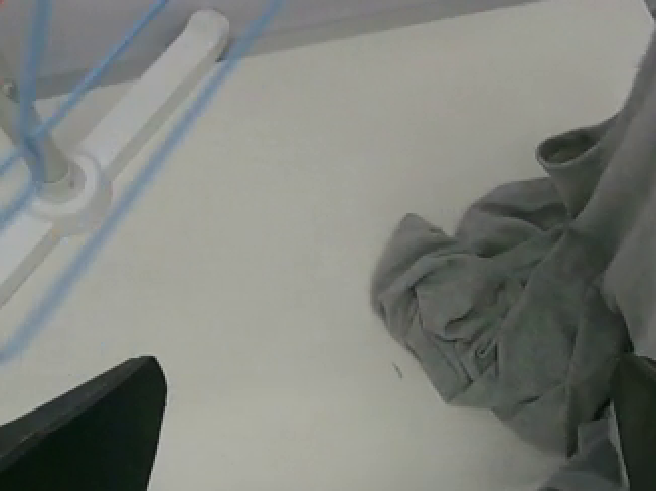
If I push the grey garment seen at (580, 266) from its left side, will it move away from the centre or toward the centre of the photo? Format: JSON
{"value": "away from the centre"}
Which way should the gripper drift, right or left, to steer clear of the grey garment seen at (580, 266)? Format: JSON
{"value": "left"}
